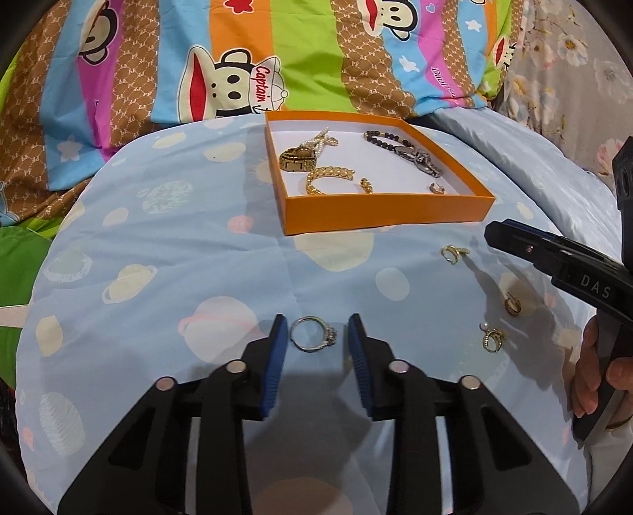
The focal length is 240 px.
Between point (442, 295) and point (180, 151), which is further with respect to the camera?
point (180, 151)

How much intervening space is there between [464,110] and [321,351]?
2.295 ft

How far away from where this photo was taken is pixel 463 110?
476 mm

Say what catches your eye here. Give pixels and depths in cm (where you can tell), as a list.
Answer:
- blue bedspread (197, 245): 15.5 cm
- orange tray (379, 212): 17.1 cm
- silver ring (313, 334)

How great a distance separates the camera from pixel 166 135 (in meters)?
0.283

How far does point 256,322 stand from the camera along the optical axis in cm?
12.6

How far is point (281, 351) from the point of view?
4.01 inches

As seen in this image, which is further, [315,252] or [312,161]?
[312,161]

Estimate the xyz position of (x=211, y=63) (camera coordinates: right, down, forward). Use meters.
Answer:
(-0.188, -0.348, 0.303)

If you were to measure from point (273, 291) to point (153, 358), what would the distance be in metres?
0.081

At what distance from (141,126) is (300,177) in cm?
37.0

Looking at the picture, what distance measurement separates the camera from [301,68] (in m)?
0.389

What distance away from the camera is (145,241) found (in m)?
0.152

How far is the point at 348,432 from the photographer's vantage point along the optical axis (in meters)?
0.093

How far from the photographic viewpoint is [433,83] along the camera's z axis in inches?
18.86

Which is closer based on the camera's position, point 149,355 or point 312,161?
point 149,355

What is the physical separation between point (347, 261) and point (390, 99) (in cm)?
45.3

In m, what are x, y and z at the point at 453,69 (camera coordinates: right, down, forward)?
(0.435, -0.597, 0.505)
